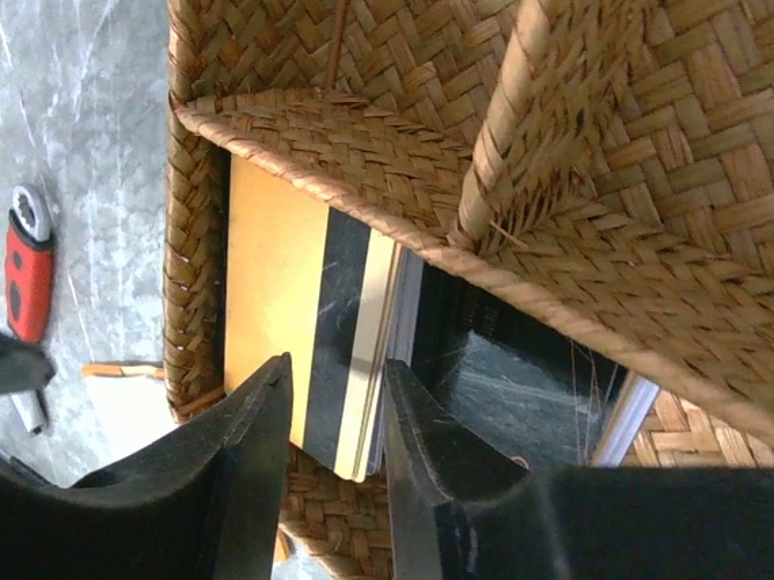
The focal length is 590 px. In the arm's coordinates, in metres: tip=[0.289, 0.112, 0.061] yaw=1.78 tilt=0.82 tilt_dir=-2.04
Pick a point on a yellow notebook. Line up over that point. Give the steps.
Yellow notebook: pixel (342, 292)
Where the gripper would land: (345, 364)
Offset right in the image ≈ -0.001 m
Offset up in the image ≈ 0.019 m
Image right, in the arm's axes = (cos(yaw), sin(yaw)) = (cos(1.78), sin(1.78)) = (-0.208, 0.978)
Image up, in the arm's axes = (-sin(yaw), cos(yaw)) = (-0.978, -0.208)
Move = offset right * image right + offset up * image up = -0.001 * (-0.208, 0.978) + 0.019 * (-0.978, -0.208) = (-0.018, -0.005) m
Goal = tip + move = (0.289, 0.112) + (-0.018, -0.005) = (0.271, 0.107) m
Length of the move = sqrt((-0.018)^2 + (-0.005)^2) = 0.019 m
Lined up already (within 0.02 m)? 0.019 < 0.02, so yes
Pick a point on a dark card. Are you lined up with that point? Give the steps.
Dark card: pixel (512, 374)
Where the gripper would land: (345, 364)
Offset right in the image ≈ 0.030 m
Offset up in the image ≈ -0.006 m
Image right, in the arm's axes = (cos(yaw), sin(yaw)) = (cos(1.78), sin(1.78)) = (-0.208, 0.978)
Image up, in the arm's axes = (-sin(yaw), cos(yaw)) = (-0.978, -0.208)
Move = offset right * image right + offset up * image up = 0.030 * (-0.208, 0.978) + (-0.006) * (-0.978, -0.208) = (0.000, 0.031) m
Goal = tip + move = (0.289, 0.112) + (0.000, 0.031) = (0.289, 0.143) m
Length of the move = sqrt(0.000^2 + 0.031^2) = 0.031 m
Lined up (within 0.02 m)? 0.031 >= 0.02, so no
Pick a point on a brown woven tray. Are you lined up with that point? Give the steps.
Brown woven tray: pixel (723, 177)
Where the gripper would land: (345, 364)
Offset right in the image ≈ 0.068 m
Offset up in the image ≈ 0.049 m
Image right, in the arm's axes = (cos(yaw), sin(yaw)) = (cos(1.78), sin(1.78)) = (-0.208, 0.978)
Image up, in the arm's axes = (-sin(yaw), cos(yaw)) = (-0.978, -0.208)
Move = offset right * image right + offset up * image up = 0.068 * (-0.208, 0.978) + 0.049 * (-0.978, -0.208) = (-0.062, 0.056) m
Goal = tip + move = (0.289, 0.112) + (-0.062, 0.056) = (0.227, 0.168) m
Length of the move = sqrt((-0.062)^2 + 0.056^2) = 0.084 m
Lined up (within 0.02 m)? 0.084 >= 0.02, so no
